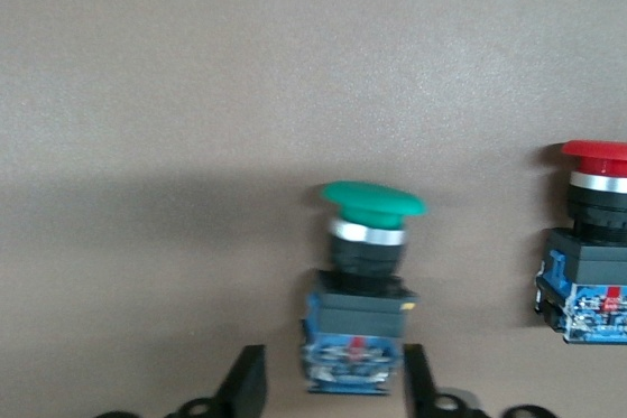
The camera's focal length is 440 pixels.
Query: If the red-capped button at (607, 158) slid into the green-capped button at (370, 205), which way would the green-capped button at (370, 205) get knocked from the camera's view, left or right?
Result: left
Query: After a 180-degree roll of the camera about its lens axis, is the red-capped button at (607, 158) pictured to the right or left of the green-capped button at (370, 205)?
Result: left
